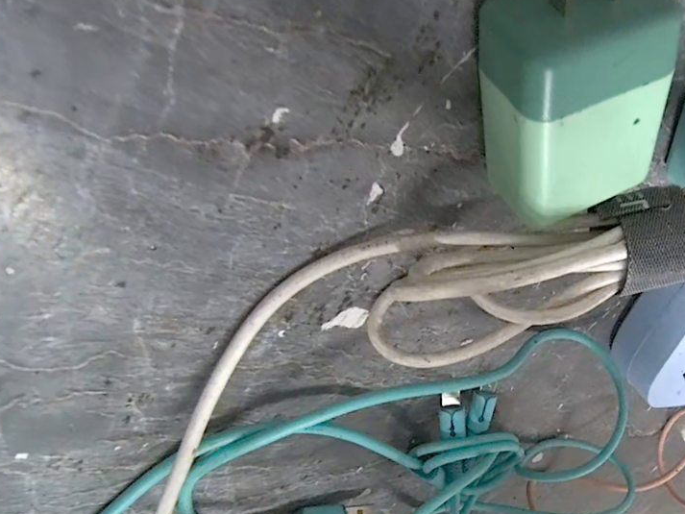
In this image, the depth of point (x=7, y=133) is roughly 133 mm.
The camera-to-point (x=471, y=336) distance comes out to 216 mm.
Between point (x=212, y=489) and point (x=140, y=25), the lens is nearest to point (x=140, y=25).
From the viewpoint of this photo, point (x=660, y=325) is 230 mm away.
